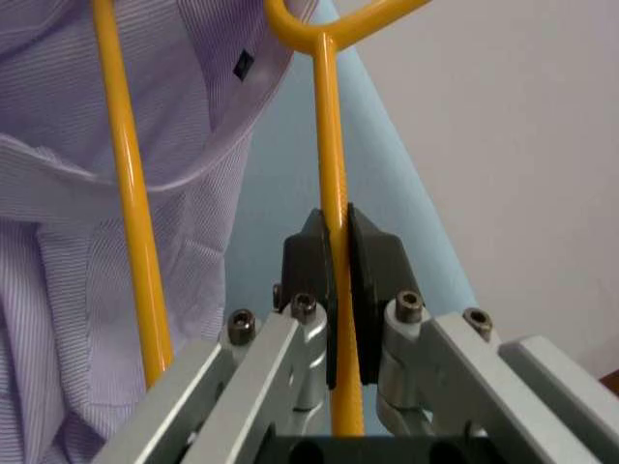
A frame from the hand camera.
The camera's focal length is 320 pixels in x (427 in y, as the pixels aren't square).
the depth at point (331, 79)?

approximately 14.8 cm

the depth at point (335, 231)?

approximately 13.3 cm

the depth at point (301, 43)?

approximately 15.2 cm

